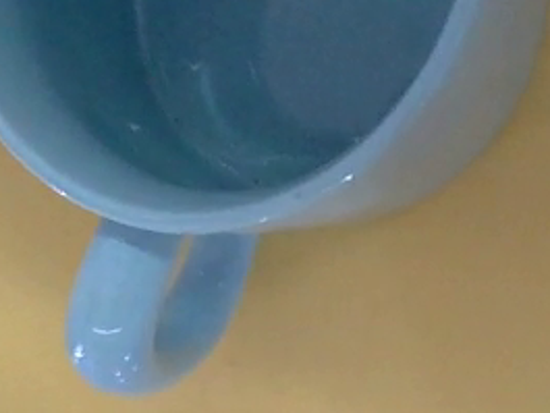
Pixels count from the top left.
Is the distance from the camera to the spot at [79, 177] greater than the distance to the spot at [358, 104]? Answer yes or no.
No.
What's the depth of the spot at [106, 52] in this frame? Roughly is fine.
0.19 m.
what is distance of the spot at [360, 233] to the camera
Roughly is fine.
0.21 m.
Camera distance of the spot at [430, 7]? Roughly is fine.
0.19 m.
Give me the range from the camera to the spot at [75, 57]. Roughly is fine.
0.17 m.
what is distance of the spot at [472, 15] to the camera
Roughly is fine.
0.11 m.
How far would I have to move to get from the spot at [472, 15] to the spot at [358, 104] in a straight line? Roughly is fine.
0.08 m.
Estimate, in the real 3D scene, the distance from the spot at [430, 7] to the spot at [79, 177]. Roughly is fine.
0.09 m.
